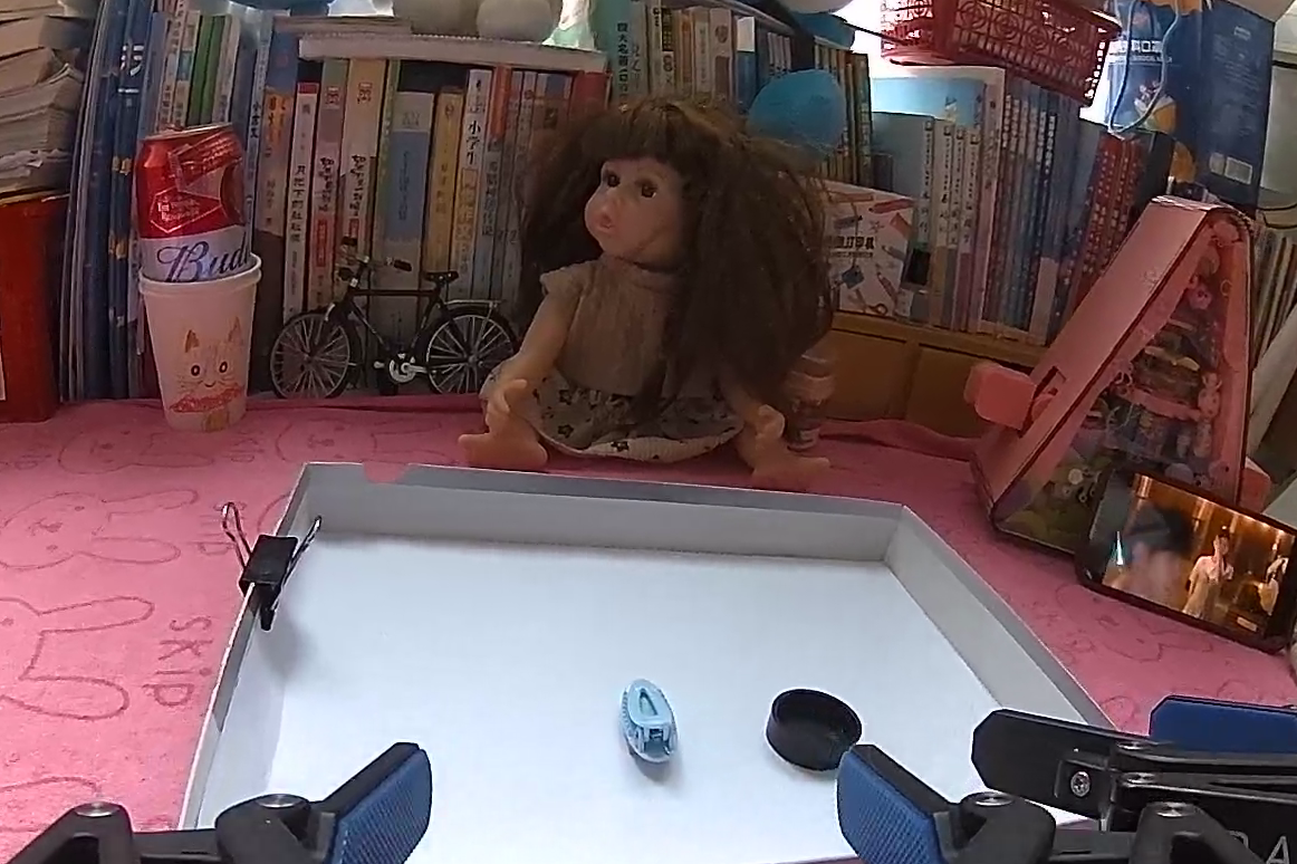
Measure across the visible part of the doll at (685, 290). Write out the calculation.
Actual size ≈ 19.5 cm
Opposite edges: (521, 278), (832, 301)
Apparent size = √((832 − 521)² + (301 − 278)²) = 312 px
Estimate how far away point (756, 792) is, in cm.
26.6
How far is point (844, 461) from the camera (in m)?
0.571
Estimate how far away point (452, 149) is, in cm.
51.0
